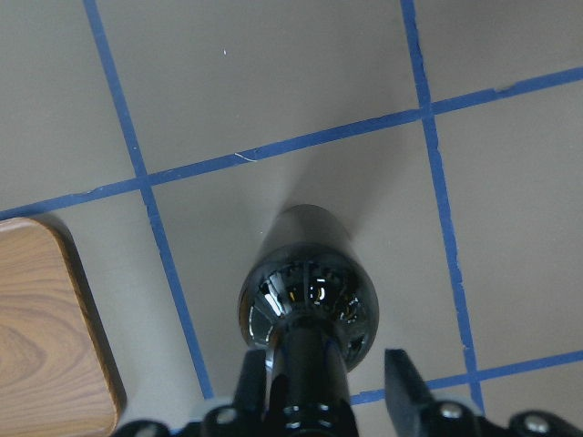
Any idea how far the spot at <192, 51> is from the spot at <87, 229> in millimeters?
Answer:
177 millimetres.
Any idea how far the spot at <492, 311> is from the spot at <113, 85> in millimeters?
Answer:
372 millimetres.
Any idea how far the spot at <49, 80> is from the spot at <323, 269> in millimeters?
Answer:
292 millimetres.
In this picture, how far from the camera is the spot at <323, 269> in millimeters?
Answer:
200 millimetres.
So how far away from us is the spot at <49, 80> in this picture in millimeters?
Answer:
345 millimetres.
Depth of the spot at <113, 85> from the viewer in millimeters?
Answer:
343 millimetres.
Find the depth of the spot at <40, 269>. Measure in millimeters.
Answer:
375 millimetres.
how about the spot at <492, 311>, is it farther than 700 millimetres from the camera
Answer:
Nope.
